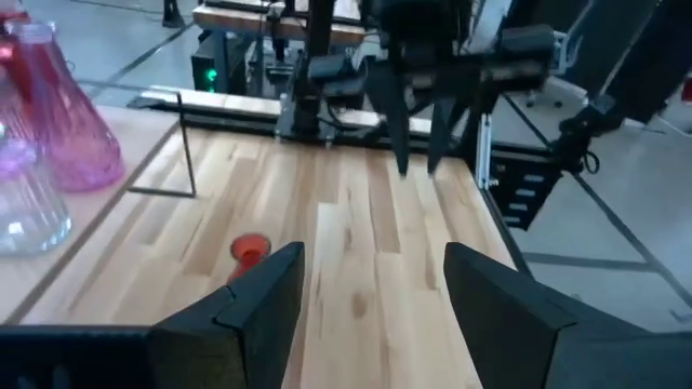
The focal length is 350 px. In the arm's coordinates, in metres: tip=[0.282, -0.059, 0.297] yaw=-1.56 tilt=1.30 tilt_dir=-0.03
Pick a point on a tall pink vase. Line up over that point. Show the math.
Tall pink vase: at (78, 142)
Spot straight below the gripper: below the image
Gap right in the image ~ -0.249 m
Gap up in the image ~ 0.211 m
Image right, in the arm's axes = (cos(yaw), sin(yaw)) = (cos(-1.56), sin(-1.56)) = (0.011, -1.000)
Image up, in the arm's axes = (-sin(yaw), cos(yaw)) = (1.000, 0.011)
Move = gap right * image right + gap up * image up = -0.249 * (0.011, -1.000) + 0.211 * (1.000, 0.011) = (0.208, 0.251) m
Goal = tip + move = (0.282, -0.059) + (0.208, 0.251) = (0.490, 0.192) m
Distance to move = sqrt(0.208**2 + 0.251**2) = 0.326 m
Lined up to begin with (within 0.02 m)? 0.326 >= 0.02, so no
